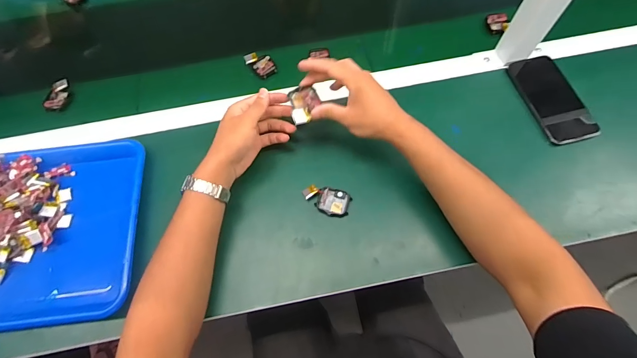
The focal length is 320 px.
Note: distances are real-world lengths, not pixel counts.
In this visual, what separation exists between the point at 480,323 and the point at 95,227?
3.344 feet

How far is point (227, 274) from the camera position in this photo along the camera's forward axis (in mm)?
411

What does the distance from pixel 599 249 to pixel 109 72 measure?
1780 mm

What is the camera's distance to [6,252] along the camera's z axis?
16.70 inches

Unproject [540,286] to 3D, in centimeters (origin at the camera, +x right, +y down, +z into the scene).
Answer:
(23.2, 11.3, 33.3)

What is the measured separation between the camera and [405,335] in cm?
56.5

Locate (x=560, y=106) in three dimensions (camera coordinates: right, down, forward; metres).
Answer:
(0.385, -0.115, 0.507)

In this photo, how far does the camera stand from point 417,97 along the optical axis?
1.813ft

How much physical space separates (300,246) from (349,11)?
0.809 meters

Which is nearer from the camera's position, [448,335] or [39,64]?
[448,335]

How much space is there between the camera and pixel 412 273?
1.370 ft

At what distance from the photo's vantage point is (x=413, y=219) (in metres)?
0.437

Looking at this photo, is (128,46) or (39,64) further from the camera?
(128,46)

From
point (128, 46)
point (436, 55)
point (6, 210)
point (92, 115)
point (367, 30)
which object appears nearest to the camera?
point (6, 210)

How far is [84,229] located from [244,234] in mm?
231

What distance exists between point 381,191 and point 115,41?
1173mm

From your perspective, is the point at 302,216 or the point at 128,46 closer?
the point at 302,216

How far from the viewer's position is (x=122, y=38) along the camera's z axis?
3.724 feet

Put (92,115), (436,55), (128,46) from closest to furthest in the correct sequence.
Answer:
(92,115)
(436,55)
(128,46)

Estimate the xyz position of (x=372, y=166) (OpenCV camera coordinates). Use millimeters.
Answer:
(80, -19, 472)

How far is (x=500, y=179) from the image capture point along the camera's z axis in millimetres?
492

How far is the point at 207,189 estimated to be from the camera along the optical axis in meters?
0.394

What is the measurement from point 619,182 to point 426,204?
267 mm
